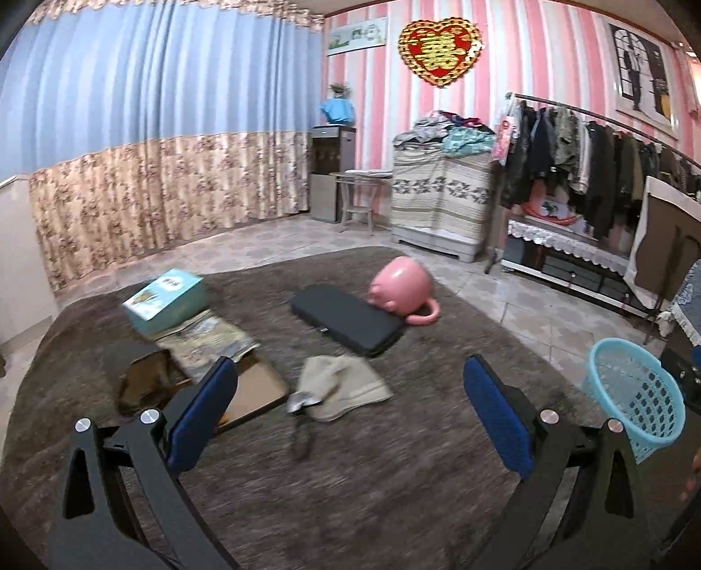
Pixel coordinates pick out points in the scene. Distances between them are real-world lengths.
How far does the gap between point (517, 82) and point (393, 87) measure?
3.950 ft

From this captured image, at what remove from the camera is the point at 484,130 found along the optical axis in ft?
5.568

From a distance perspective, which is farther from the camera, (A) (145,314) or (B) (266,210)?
(B) (266,210)

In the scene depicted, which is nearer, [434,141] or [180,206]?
[434,141]

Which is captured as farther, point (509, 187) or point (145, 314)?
point (509, 187)

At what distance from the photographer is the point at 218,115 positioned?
1888 mm

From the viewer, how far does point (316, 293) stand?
405 millimetres

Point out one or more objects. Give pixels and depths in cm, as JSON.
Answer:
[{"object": "small grey scrap", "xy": [299, 402], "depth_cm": 22.6}, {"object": "beige cloth", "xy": [344, 383], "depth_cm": 25.6}]

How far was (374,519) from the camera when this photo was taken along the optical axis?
14.7 cm

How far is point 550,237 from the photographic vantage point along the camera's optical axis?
1.556 metres

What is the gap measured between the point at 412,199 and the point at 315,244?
837mm

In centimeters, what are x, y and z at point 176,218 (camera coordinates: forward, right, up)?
(196.7, -146.9, 56.2)

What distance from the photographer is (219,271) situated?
1.678 m

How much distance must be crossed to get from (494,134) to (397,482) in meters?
2.188

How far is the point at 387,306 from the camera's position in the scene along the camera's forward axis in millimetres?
360

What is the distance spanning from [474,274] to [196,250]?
213.2 cm

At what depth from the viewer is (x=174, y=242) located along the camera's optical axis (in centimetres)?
201.8

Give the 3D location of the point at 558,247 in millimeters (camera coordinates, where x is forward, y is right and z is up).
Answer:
(1533, 1465, 259)
